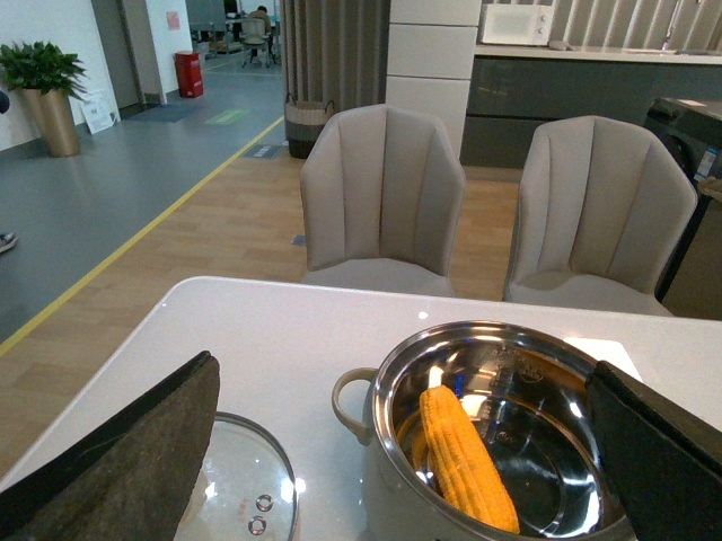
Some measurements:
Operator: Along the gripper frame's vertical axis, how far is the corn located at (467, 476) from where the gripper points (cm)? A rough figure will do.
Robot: 26 centimeters down
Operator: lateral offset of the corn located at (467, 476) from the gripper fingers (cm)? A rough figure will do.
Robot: 8 centimeters right
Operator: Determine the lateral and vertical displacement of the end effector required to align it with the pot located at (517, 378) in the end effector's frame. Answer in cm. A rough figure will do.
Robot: 15 centimeters right, then 25 centimeters down
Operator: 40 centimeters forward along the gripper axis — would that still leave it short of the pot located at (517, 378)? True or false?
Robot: False
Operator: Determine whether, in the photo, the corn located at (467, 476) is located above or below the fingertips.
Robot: Below
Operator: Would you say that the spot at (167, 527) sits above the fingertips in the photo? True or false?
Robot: False
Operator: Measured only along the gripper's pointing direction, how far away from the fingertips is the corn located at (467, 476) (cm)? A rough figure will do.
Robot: Approximately 16 centimeters
